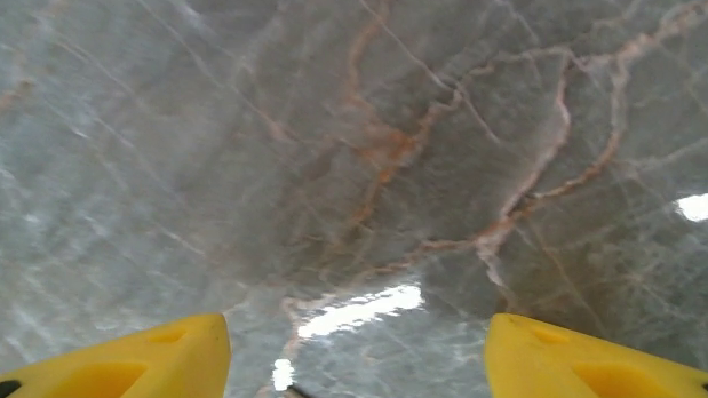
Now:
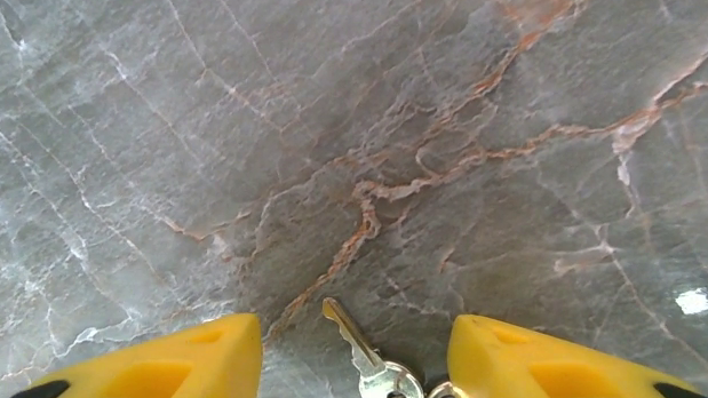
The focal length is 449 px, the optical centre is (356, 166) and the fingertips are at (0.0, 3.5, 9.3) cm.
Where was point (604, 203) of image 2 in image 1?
[484, 302]
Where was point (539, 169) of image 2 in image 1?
[421, 278]
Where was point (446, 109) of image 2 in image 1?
[333, 236]
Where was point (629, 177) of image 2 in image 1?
[500, 279]
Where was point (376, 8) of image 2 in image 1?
[260, 163]
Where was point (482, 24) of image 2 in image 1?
[343, 166]
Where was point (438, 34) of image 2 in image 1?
[311, 178]
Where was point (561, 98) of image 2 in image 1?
[423, 219]
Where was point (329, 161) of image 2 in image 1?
[258, 284]
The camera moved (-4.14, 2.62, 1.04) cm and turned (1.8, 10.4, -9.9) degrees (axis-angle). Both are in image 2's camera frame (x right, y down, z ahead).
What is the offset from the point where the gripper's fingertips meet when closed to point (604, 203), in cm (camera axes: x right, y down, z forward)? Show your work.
Same point in image 1: (484, 302)
Lens distortion: small
Corrected for the turn = (484, 302) rotated by (-1.8, -10.4, 9.9) degrees = (375, 326)
Shift in x = 375 - 604 = -229 px
Pixels from centre = 375 - 356 = 19 px
Depth = (focal length × move right - pixels from centre × move ahead) / shift = (449 × (-4.14) - 19 × 1.04) / (-229) = (-1858.86 - 19.76) / (-229) = -1878.62 / (-229) = 8.2 cm
Right of the camera = (x - centre x) × depth / focal length = (604 - 356) × 8.2 / 449 = 4.5 cm
Down from the camera = (y - centre y) × depth / focal length = (203 - 166) × 8.2 / 449 = 0.7 cm
Offset = (right, down, depth) - fingertips = (4.5, 0.7, 8.2) - (0.0, 3.5, 9.3) = (4.5, -2.8, -1.1) cm
Would closing now pinch that exact spot? no
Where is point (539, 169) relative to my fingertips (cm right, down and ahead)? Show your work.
Same point in image 1: (421, 278)
Lens distortion: small
Corrected for the turn = (421, 278) rotated by (-1.8, -10.4, 9.9) degrees = (318, 295)
Shift in x = 318 - 539 = -221 px
Pixels from centre = 318 - 356 = -38 px
Depth = (focal length × move right - pixels from centre × move ahead) / shift = (449 × (-4.14) - (-38) × 1.04) / (-221) = (-1858.86 - (-39.52)) / (-221) = -1819.34 / (-221) = 8.2 cm
Right of the camera = (x - centre x) × depth / focal length = (539 - 356) × 8.2 / 449 = 3.3 cm
Down from the camera = (y - centre y) × depth / focal length = (169 - 166) × 8.2 / 449 = 0.1 cm
Offset = (right, down, depth) - fingertips = (3.3, 0.1, 8.2) - (0.0, 3.5, 9.3) = (3.3, -3.4, -1.1) cm
Would closing now pinch that exact spot? no
